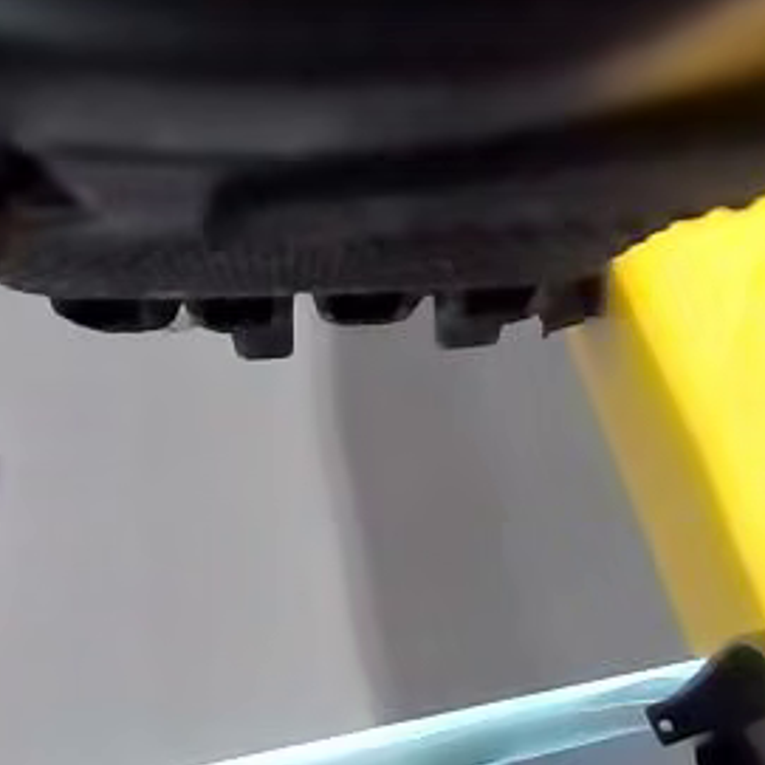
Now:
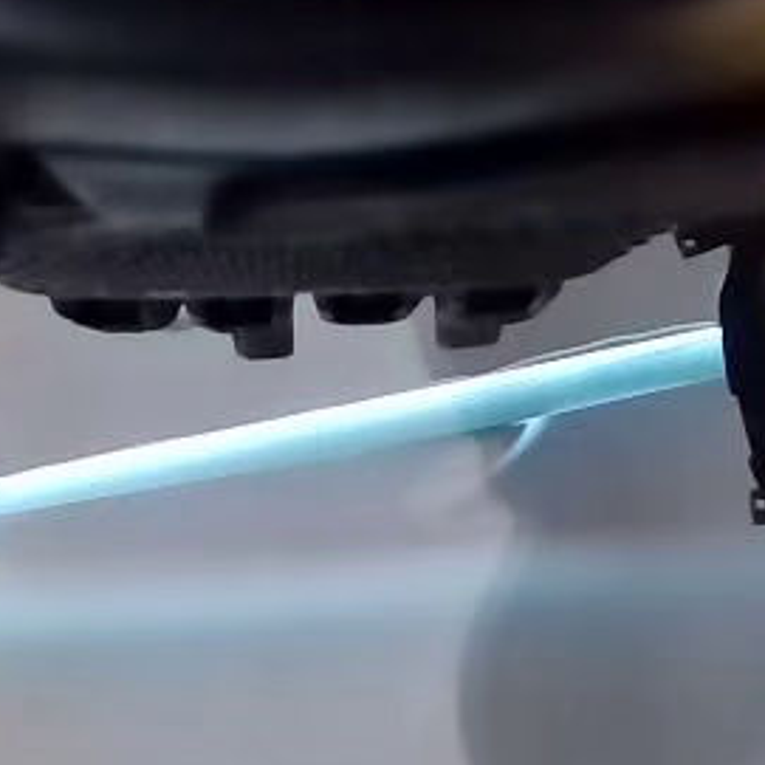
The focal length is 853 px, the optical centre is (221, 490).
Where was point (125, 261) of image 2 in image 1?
on the gripper
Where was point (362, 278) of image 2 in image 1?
on the gripper
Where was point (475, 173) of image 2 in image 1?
on the gripper
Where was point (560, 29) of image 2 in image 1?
on the gripper
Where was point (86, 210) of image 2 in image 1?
on the gripper
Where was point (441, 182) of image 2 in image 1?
on the gripper
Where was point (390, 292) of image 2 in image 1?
on the gripper
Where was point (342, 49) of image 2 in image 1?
on the gripper
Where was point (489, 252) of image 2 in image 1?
on the gripper
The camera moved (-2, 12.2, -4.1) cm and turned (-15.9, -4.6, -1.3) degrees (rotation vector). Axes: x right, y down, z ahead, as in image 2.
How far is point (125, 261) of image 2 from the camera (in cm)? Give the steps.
Match in image 1: it moves with the camera, so can't triangulate
Estimated depth ~ 7.2 cm
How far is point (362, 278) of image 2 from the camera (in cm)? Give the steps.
Match in image 1: it moves with the camera, so can't triangulate
Estimated depth ~ 7.6 cm
